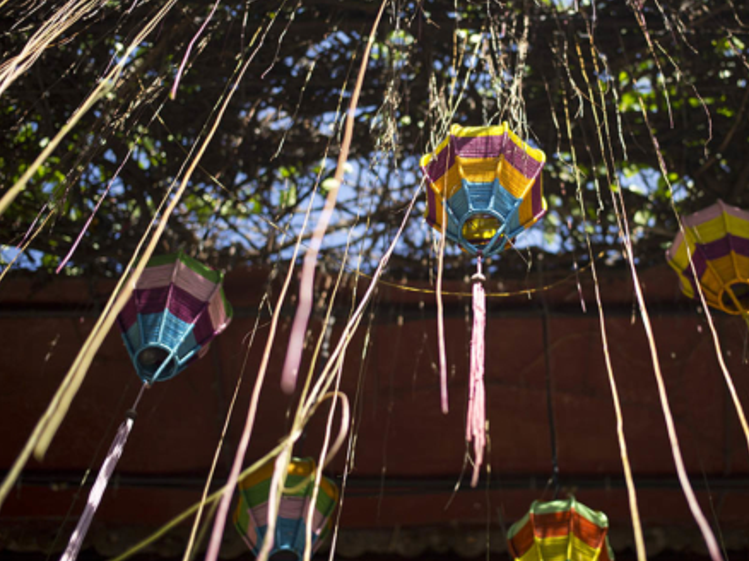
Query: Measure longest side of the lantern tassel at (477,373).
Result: 1.4 ft.
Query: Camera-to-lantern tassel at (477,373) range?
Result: 6.4 ft.
